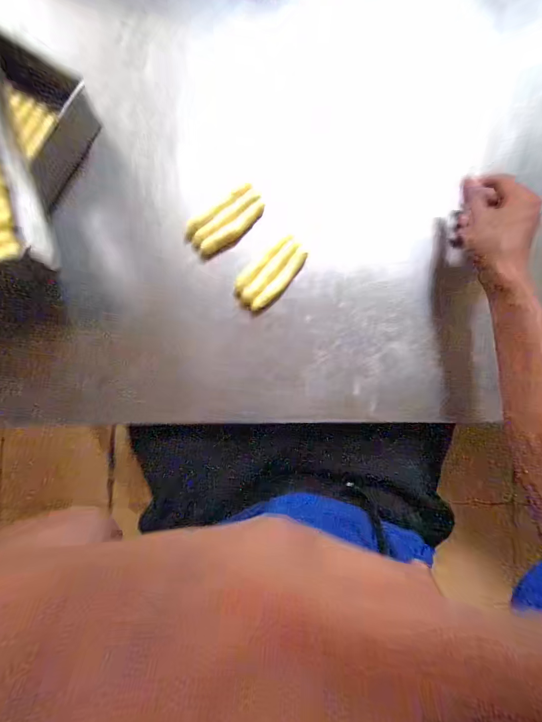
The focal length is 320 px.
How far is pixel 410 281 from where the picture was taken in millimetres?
423

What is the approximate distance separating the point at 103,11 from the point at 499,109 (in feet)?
1.912

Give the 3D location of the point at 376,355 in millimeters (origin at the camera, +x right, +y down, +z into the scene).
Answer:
(139, -7, 419)

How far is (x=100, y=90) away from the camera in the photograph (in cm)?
40.2

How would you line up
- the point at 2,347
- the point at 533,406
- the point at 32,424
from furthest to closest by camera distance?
the point at 32,424, the point at 2,347, the point at 533,406

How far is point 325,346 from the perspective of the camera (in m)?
0.417

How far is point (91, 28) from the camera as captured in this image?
1.348ft

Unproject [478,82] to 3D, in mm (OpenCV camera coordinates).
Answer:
(337, -453, 515)

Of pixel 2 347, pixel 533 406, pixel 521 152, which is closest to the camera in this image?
pixel 533 406

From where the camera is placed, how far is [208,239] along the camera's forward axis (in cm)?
39.8

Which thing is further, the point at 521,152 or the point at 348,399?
the point at 521,152

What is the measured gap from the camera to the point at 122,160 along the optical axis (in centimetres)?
40.4

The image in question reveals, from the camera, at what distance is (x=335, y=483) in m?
0.401

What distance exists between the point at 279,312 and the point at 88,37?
0.431 metres

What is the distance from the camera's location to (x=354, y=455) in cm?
40.8

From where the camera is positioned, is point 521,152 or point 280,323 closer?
point 280,323

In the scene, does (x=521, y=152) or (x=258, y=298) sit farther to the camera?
(x=521, y=152)

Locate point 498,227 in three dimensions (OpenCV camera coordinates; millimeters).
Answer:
(257, -150, 357)

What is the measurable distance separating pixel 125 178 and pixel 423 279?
0.412 m

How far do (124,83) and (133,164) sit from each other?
11.1 centimetres

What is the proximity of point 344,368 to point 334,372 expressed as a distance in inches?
0.56

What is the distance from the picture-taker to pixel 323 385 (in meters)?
0.413

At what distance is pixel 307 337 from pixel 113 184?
31.8 centimetres
